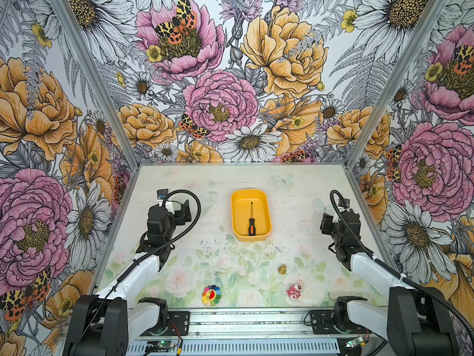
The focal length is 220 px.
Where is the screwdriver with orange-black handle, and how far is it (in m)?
(252, 232), 0.941 m
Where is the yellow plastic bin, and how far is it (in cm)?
(242, 198), 109.1 cm
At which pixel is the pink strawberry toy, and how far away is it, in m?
(294, 291), 0.778 m
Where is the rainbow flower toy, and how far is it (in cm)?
(211, 294), 80.1 cm
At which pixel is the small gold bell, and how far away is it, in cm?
(282, 270), 85.0 cm
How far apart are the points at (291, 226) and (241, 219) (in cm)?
22.5
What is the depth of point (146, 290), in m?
0.826
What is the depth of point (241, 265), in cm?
88.6
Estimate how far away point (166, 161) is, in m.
1.278
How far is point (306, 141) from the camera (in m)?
1.177
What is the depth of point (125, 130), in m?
1.105
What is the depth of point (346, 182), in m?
1.176
